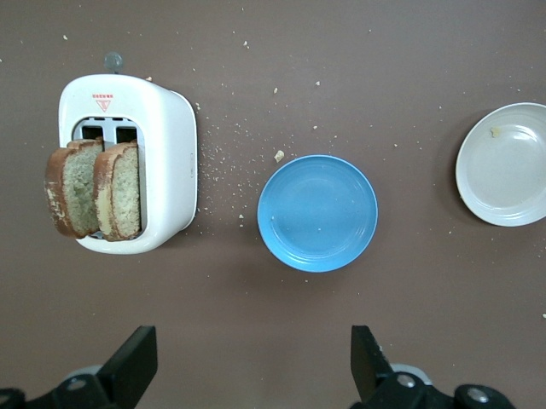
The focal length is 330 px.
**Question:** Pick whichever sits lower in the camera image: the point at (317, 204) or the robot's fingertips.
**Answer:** The robot's fingertips

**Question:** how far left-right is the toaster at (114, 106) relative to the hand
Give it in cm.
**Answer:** 17.8 centimetres to the left

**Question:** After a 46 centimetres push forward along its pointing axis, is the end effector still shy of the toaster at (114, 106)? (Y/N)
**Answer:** N

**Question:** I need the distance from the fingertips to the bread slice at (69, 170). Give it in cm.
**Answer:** Approximately 29.0 centimetres

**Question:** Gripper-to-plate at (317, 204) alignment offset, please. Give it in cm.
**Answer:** 8.0 centimetres to the right and 3.3 centimetres up

